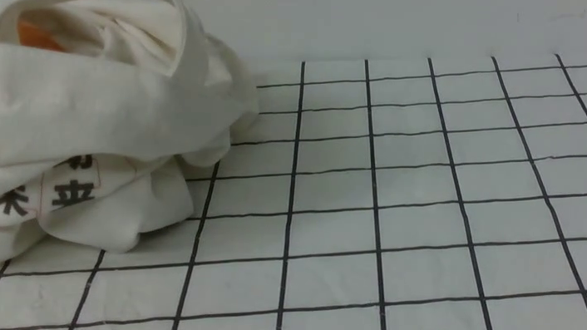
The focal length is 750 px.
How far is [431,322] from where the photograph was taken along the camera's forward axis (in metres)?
0.338

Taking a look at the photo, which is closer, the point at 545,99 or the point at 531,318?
the point at 531,318

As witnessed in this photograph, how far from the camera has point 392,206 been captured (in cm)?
41.7

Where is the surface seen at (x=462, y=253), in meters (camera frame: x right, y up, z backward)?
(0.086, -0.045, -0.378)

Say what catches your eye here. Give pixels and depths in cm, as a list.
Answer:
- bag (38, 128): 33.5 cm

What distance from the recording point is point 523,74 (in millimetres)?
538

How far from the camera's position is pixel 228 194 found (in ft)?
1.438

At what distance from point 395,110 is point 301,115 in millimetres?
64

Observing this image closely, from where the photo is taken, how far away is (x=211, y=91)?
0.374 meters

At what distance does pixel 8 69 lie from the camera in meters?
0.340

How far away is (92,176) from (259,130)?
16.1 centimetres

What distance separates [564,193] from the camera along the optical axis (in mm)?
414

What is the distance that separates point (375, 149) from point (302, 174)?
53mm

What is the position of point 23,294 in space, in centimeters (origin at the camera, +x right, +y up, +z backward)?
(-12.8, -6.3, -37.6)

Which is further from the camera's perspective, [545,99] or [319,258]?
[545,99]

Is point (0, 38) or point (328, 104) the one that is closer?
point (0, 38)

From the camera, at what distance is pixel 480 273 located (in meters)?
0.363

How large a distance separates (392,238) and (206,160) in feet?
0.367
